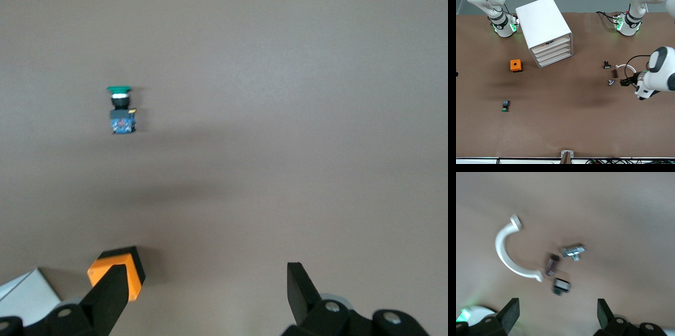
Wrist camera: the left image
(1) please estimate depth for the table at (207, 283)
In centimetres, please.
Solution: About 57 centimetres
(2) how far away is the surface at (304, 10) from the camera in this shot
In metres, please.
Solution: About 0.44 metres
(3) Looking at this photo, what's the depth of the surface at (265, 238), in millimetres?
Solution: About 539 millimetres
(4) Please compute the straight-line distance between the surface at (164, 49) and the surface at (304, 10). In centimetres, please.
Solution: About 24 centimetres
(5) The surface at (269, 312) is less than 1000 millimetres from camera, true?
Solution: Yes
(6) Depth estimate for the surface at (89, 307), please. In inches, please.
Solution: About 4 inches
